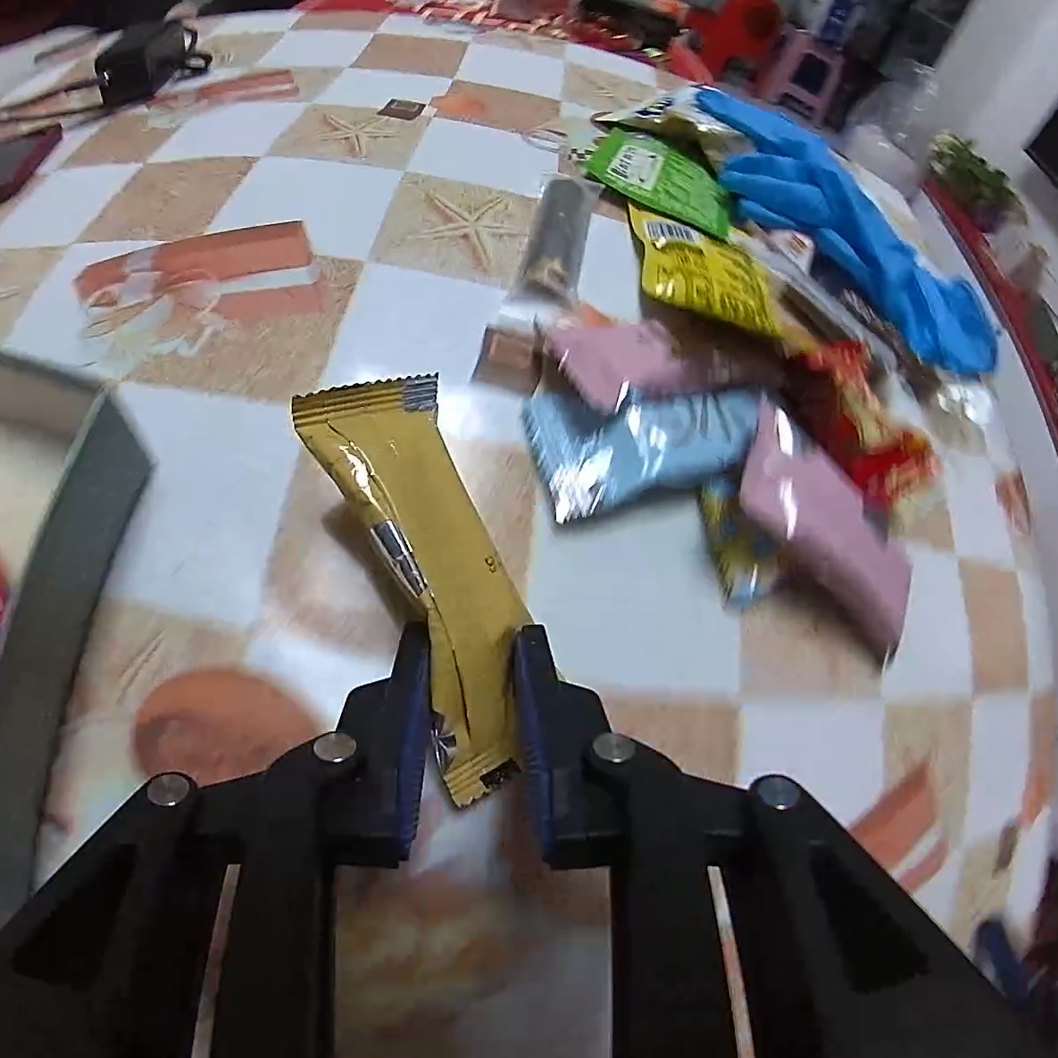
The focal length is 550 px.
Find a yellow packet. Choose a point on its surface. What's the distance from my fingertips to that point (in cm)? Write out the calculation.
Where the fingertips would meet: at (470, 650), depth ≈ 13.1 cm
Yellow packet: at (378, 443), depth ≈ 12.1 cm
Ahead = object depth - fingertip depth = 12.1 - 13.1 = -1.0 cm
Right of the fingertips ≈ -2.1 cm
Down from the fingertips ≈ -4.9 cm
Total distance = sqrt(ahead^2 + right^2 + down^2) = sqrt((-1.0)^2 + (-2.1)^2 + (-4.9)^2) = 5.4 cm
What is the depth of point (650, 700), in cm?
12.9
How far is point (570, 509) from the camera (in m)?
0.14
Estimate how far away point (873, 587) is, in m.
0.13
